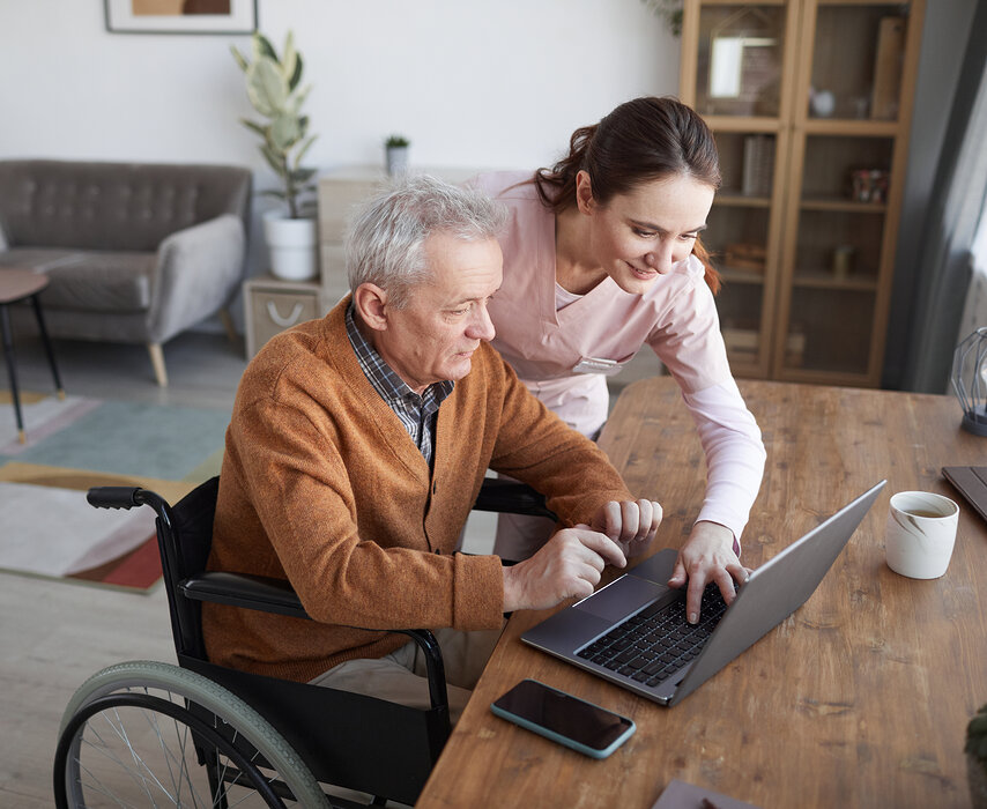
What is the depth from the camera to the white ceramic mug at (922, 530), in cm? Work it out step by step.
Edges: (922, 491), (922, 580)
True size across the line of sight ≈ 11.3 cm
Apparent size = 580 - 491 = 89 px
Focal length ≈ 950 px
Depth = focal length · true size / apparent size = 950 · 11.3 / 89 = 120.6 cm
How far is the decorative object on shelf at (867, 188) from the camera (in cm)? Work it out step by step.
Edges: (850, 186), (889, 186)
True size across the line of sight ≈ 15.3 cm
Apparent size = 889 - 850 = 39 px
Depth = focal length · true size / apparent size = 950 · 15.3 / 39 = 372.7 cm
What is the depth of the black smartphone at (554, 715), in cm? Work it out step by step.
Edges: (503, 694), (623, 744)
True size across the line of sight ≈ 12.6 cm
Apparent size = √((623 - 503)² + (744 - 694)²) = 130 px
Depth = focal length · true size / apparent size = 950 · 12.6 / 130 = 92.1 cm
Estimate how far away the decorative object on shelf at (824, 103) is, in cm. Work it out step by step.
Edges: (822, 89), (822, 118)
True size across the line of sight ≈ 11.3 cm
Apparent size = 118 - 89 = 29 px
Depth = focal length · true size / apparent size = 950 · 11.3 / 29 = 370.2 cm
